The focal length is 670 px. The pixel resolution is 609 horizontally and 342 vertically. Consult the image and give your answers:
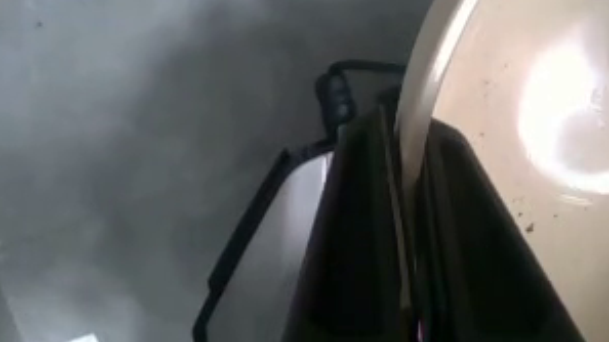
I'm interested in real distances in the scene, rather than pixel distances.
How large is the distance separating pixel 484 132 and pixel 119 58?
576 millimetres

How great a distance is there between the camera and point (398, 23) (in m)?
0.672

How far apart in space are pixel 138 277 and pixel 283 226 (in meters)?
0.318

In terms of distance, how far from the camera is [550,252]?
0.159 m

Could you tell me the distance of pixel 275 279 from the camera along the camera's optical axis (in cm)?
49.2

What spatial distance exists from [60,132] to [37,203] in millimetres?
82

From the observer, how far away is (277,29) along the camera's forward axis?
0.670m

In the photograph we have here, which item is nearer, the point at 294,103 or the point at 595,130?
the point at 595,130

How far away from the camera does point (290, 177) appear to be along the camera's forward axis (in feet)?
1.561

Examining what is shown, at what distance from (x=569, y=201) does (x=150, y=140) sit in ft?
1.905

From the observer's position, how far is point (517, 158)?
15.7 centimetres

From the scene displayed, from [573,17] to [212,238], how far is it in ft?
2.010

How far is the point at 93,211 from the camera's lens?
718 millimetres

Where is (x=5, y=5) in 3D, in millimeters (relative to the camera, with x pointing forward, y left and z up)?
(652, 281, 157)

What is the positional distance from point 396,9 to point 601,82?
530 mm

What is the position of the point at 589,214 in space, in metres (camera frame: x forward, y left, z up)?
(0.163, -0.071, -0.011)

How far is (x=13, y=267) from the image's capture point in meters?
0.732

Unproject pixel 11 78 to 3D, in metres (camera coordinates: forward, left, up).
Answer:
(0.674, 0.284, 0.090)

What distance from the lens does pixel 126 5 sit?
2.154ft
